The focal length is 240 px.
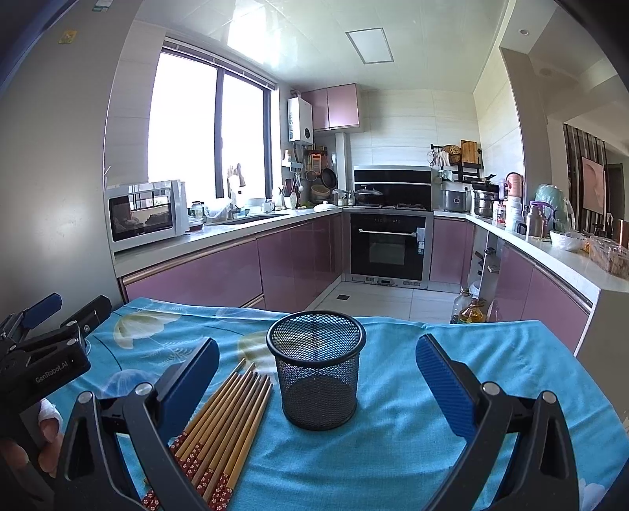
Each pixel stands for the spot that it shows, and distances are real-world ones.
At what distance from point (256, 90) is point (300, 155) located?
92.4 centimetres

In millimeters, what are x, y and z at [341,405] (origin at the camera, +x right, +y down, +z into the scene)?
(24, 126, 204)

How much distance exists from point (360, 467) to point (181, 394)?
0.177 metres

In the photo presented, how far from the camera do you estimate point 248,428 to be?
0.669 ft

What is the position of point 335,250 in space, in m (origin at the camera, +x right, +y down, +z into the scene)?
(0.193, -0.212, 2.391)

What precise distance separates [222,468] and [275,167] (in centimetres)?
253.7

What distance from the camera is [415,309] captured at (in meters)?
1.909

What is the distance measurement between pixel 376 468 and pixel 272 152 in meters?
2.611

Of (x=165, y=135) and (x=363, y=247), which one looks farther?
(x=363, y=247)

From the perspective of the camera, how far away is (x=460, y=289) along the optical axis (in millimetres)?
2087

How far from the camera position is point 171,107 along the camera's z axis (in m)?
1.134

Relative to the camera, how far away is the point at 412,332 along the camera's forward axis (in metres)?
0.358

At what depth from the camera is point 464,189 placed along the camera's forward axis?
223.6cm

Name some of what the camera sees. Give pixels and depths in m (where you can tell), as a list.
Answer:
- bench (393, 464): 0.156 m
- black wire-mesh holder (317, 380)

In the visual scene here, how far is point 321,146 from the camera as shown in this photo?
2.749 metres

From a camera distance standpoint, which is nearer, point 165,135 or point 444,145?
point 165,135

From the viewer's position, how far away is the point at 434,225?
6.699ft

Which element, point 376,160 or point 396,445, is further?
point 376,160
